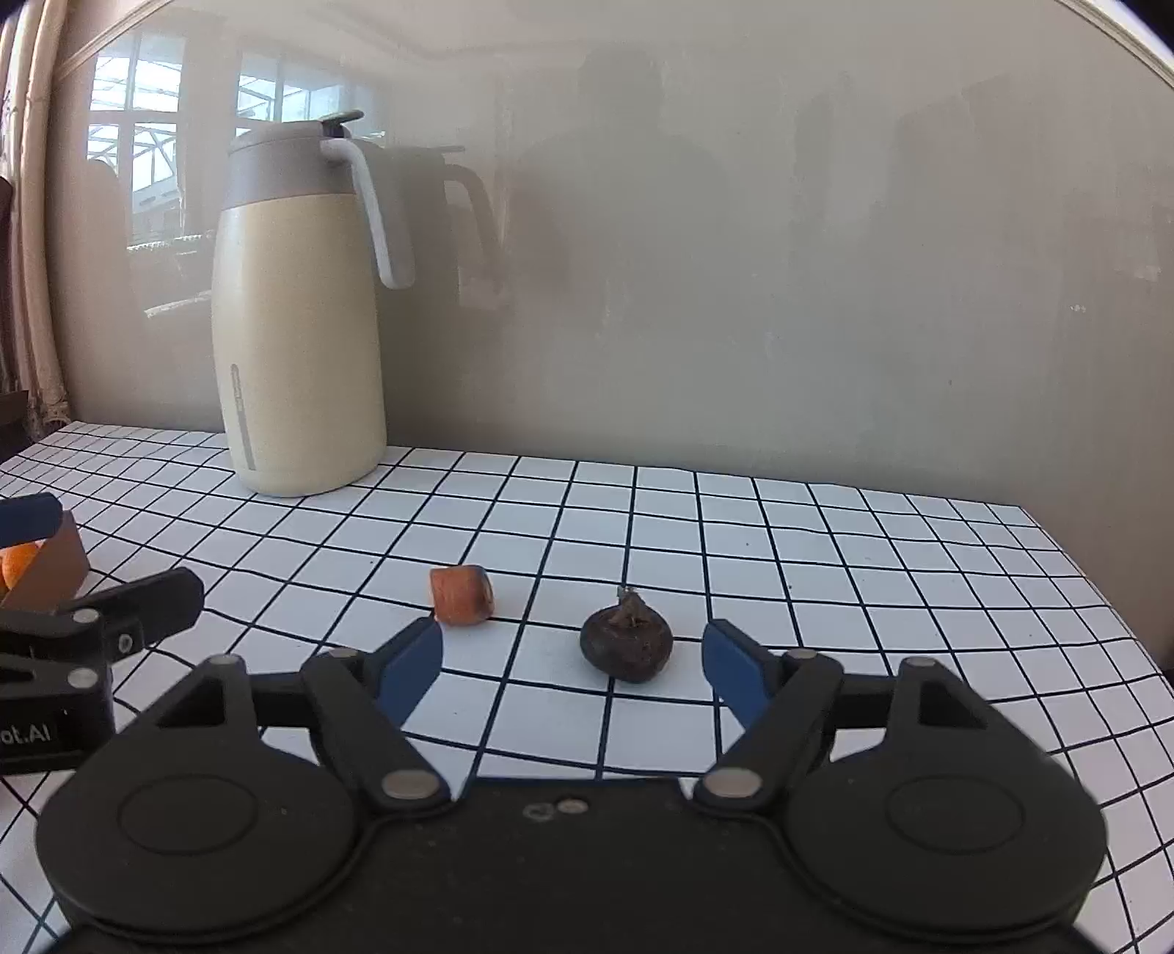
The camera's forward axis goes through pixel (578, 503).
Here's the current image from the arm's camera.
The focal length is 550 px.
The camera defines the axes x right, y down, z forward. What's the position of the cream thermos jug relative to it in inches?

(-7.4, -4.3, 12.7)

